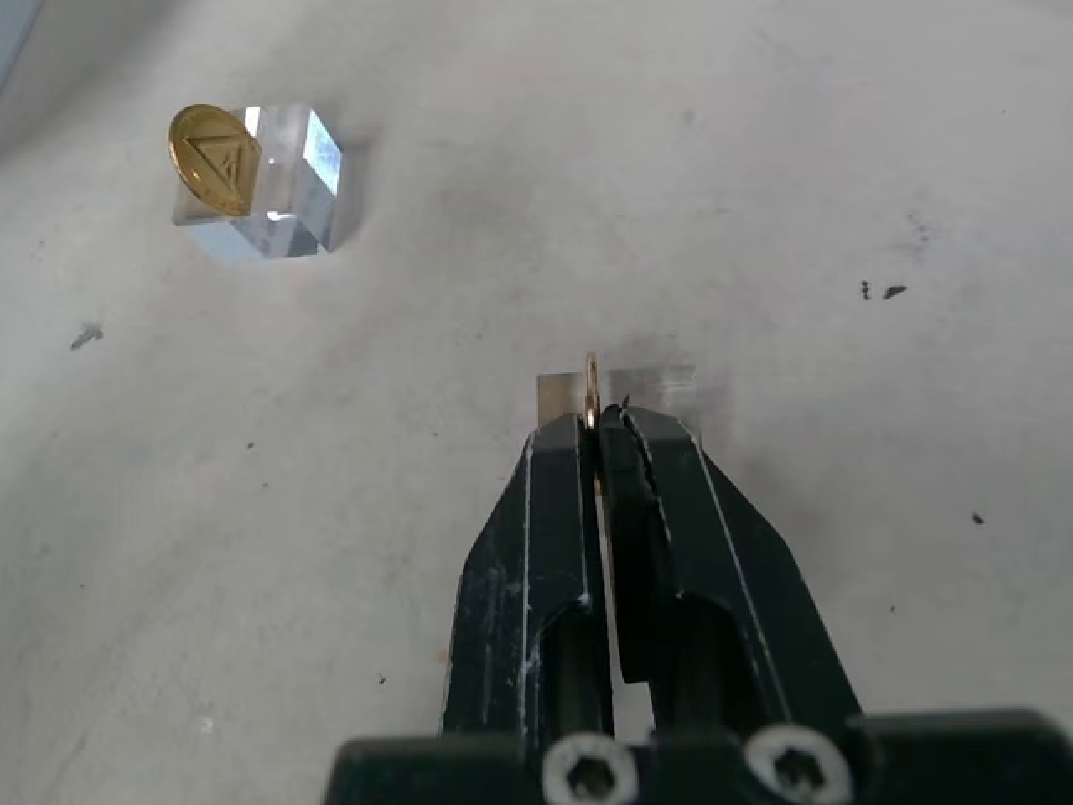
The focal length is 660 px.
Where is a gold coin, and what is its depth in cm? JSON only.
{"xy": [213, 150], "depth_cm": 14.0}
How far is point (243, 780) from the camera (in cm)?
12.2
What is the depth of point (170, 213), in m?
0.16
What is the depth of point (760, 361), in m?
0.14
